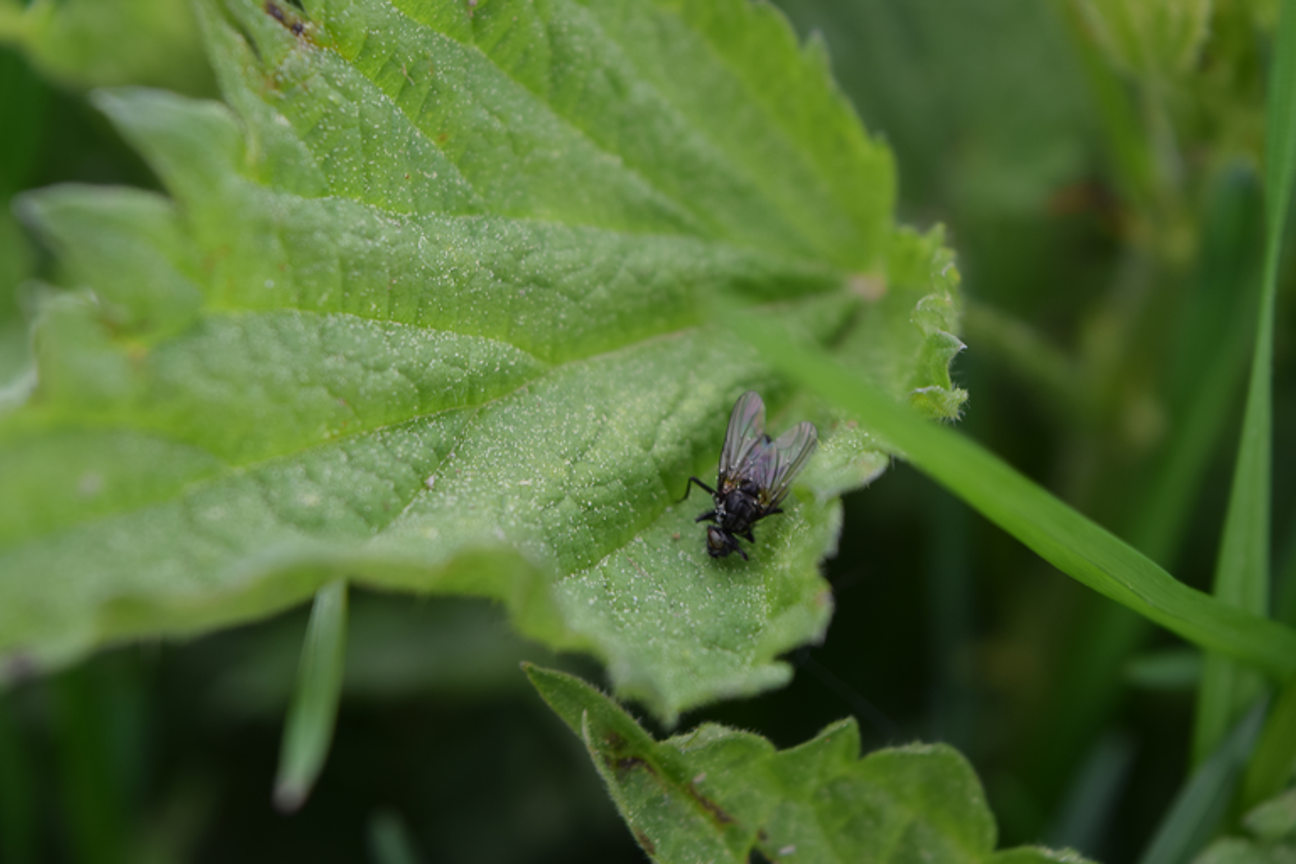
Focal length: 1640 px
The green grass blade seen at (x=314, y=699) sits 90 mm from the camera.
